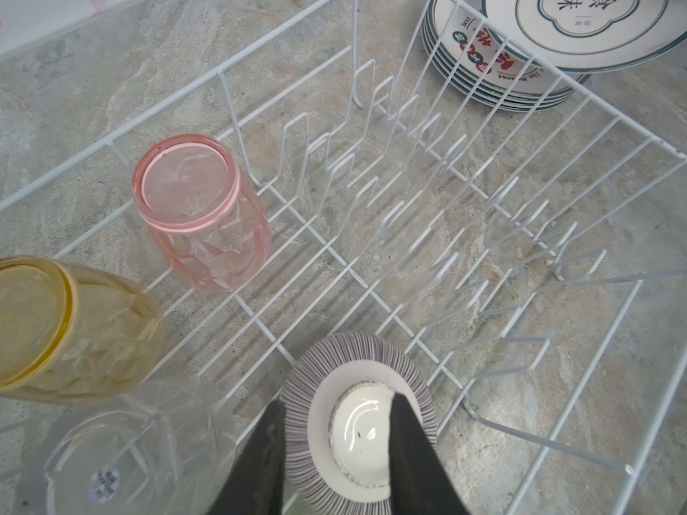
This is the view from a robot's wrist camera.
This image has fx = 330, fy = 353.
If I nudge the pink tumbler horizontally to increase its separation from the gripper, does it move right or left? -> left
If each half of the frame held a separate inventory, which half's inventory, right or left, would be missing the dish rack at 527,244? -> left
